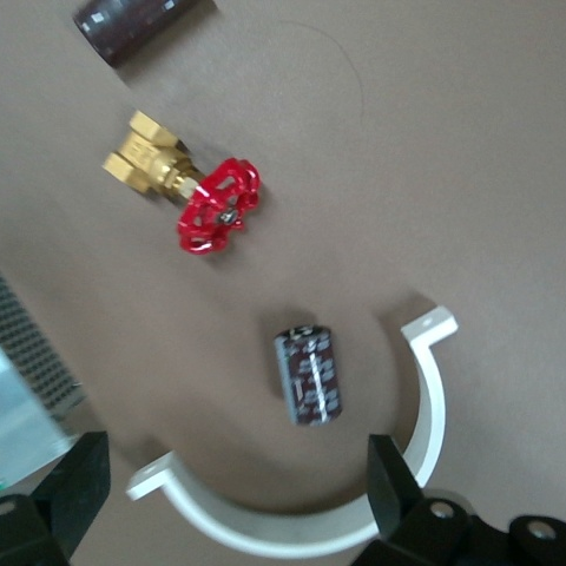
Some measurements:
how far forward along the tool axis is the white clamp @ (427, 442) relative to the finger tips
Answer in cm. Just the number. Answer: 7.4
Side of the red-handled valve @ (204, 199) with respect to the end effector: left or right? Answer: left
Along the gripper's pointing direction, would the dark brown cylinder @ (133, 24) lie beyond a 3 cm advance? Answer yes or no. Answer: yes
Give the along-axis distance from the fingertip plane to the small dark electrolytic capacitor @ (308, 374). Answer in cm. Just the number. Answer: 7.3
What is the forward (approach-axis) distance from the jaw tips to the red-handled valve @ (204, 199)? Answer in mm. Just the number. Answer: 43
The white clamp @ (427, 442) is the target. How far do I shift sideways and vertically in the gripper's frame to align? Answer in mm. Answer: right: 95, down: 26
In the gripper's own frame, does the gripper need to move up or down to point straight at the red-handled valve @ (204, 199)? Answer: up
